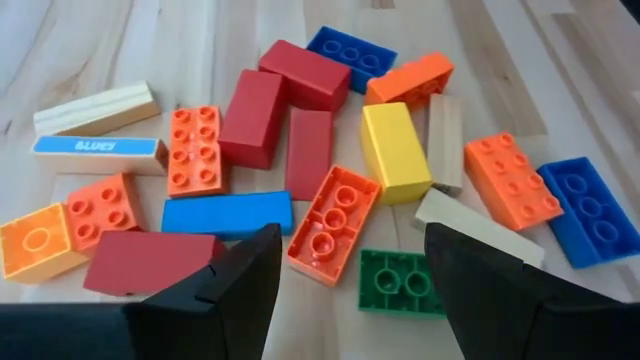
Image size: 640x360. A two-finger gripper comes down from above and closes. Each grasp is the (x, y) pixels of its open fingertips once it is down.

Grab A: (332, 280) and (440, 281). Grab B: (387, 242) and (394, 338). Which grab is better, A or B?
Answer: B

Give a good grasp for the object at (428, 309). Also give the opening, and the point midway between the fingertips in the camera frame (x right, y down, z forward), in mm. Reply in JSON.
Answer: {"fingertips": [[389, 240], [392, 340]], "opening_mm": 55, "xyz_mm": [38, 59, 183]}

